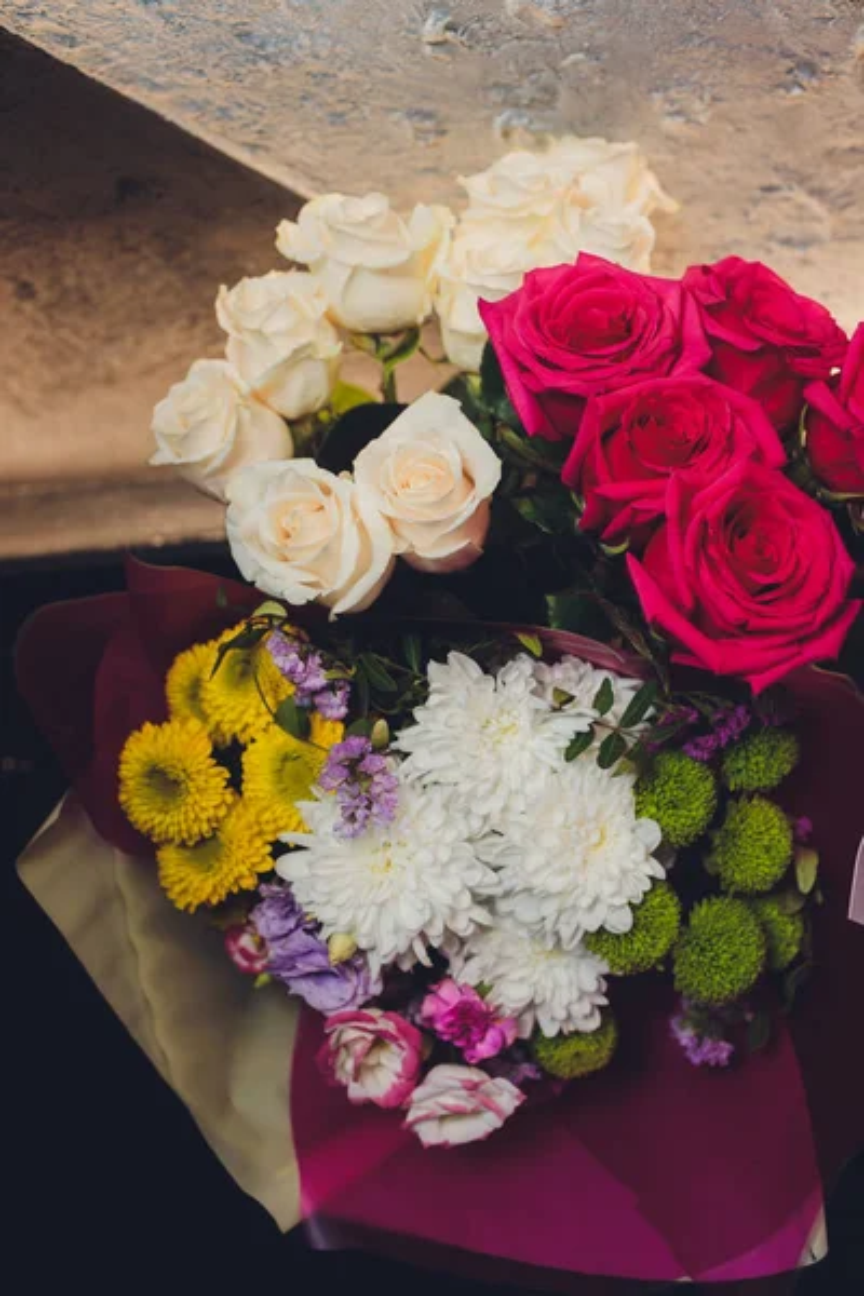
Estimate the yellow flower cluster at (201,776)'s real width, not how big it looks in the image.
Answer: 7.8 cm.
What's the span of the yellow flower cluster at (201,776) along its longest direction?
Answer: 11.8 cm.
Estimate depth: the pink rose at (588,338).
Answer: 65.9 cm.
